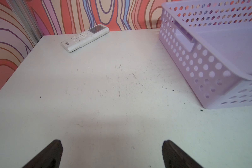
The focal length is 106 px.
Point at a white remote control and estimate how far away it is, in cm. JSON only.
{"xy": [85, 37], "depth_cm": 33.4}
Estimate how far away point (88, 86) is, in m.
0.23
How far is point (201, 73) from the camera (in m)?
0.18
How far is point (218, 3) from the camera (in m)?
0.28
